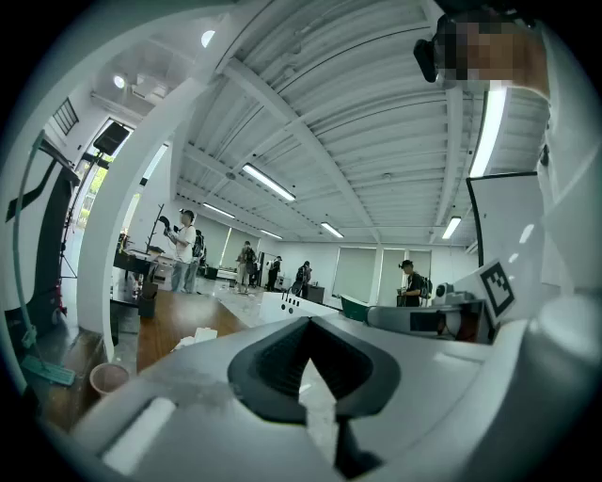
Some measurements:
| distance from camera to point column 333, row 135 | 1.57 m. |
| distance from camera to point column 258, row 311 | 3.04 m. |
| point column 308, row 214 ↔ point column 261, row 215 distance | 1.76 m. |
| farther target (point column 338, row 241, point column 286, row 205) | Point column 338, row 241. |
